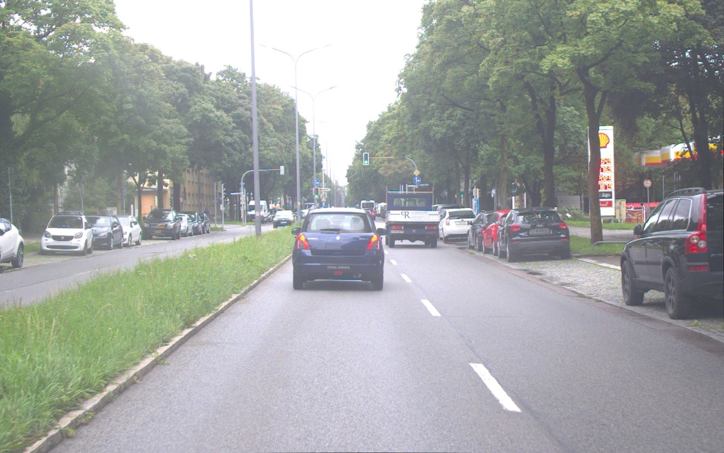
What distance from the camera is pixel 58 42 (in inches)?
1954

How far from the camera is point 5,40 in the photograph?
47409 mm

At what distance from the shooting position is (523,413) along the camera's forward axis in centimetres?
974

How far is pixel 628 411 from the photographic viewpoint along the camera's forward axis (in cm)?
989

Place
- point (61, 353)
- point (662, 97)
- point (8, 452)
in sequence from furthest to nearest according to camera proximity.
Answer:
point (662, 97) → point (61, 353) → point (8, 452)

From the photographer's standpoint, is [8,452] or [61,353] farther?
[61,353]

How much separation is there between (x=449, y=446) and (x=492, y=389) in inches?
106

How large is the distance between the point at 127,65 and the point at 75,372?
142 feet

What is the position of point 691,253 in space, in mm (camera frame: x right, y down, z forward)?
(4330, 409, 16891)

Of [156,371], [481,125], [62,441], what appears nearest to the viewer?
[62,441]

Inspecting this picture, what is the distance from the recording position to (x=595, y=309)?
1974 cm

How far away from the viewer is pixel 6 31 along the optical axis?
154 ft

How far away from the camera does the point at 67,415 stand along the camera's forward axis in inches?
333

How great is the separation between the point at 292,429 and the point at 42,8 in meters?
43.1

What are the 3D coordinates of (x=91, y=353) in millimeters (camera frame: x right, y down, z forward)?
(-2149, 1045, 10333)

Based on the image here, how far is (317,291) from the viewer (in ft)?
76.0

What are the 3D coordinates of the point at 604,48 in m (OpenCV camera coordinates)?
(6.47, -4.55, 34.15)

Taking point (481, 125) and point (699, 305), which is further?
point (481, 125)

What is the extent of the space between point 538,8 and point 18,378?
96.1 ft

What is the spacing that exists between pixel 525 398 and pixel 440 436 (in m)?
2.08

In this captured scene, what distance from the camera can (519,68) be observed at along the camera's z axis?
4094 centimetres

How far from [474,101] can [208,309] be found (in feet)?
152

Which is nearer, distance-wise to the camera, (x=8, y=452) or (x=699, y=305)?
(x=8, y=452)
